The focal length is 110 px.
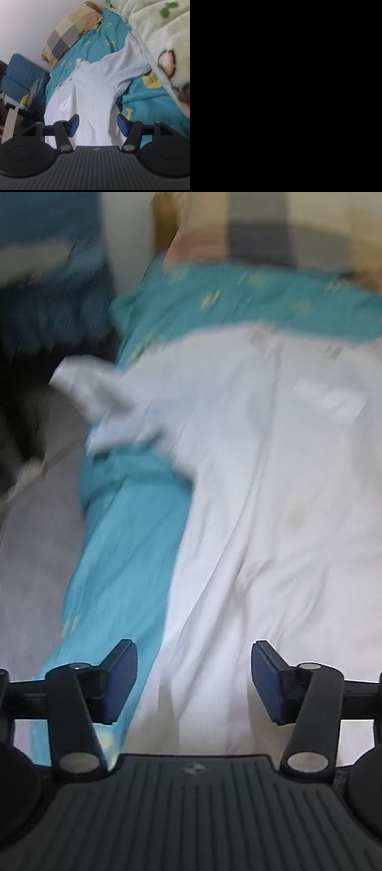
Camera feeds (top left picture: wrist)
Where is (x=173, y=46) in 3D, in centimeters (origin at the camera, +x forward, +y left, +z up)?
(11.4, -11.3, 6.9)

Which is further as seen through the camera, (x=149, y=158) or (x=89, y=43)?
(x=89, y=43)

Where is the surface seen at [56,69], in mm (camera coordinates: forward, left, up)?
(918, 351, 227)

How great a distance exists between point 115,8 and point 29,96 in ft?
4.317

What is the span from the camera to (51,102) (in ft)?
2.088

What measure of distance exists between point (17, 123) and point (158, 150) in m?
1.702

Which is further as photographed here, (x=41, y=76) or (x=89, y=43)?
(x=41, y=76)

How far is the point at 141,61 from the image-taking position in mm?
299

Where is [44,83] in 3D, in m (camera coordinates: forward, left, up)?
(1.123, 0.563, 0.125)

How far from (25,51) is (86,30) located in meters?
0.911

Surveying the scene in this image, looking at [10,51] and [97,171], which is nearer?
[97,171]

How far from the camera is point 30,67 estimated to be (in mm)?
1250

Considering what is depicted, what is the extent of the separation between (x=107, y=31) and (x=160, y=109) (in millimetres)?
552

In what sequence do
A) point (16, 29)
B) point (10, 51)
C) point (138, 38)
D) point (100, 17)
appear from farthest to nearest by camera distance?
point (10, 51), point (16, 29), point (100, 17), point (138, 38)

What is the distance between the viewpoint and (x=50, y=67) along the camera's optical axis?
41.20 inches

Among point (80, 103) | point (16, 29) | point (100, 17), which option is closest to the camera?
point (80, 103)

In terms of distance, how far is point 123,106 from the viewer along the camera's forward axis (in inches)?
10.99

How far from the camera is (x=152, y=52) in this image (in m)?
0.177

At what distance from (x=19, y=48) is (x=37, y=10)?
1.789 feet

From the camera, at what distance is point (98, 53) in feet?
1.696

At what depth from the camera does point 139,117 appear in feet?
0.797

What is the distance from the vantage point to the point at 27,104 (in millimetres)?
1156

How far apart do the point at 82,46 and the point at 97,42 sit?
14.6 cm
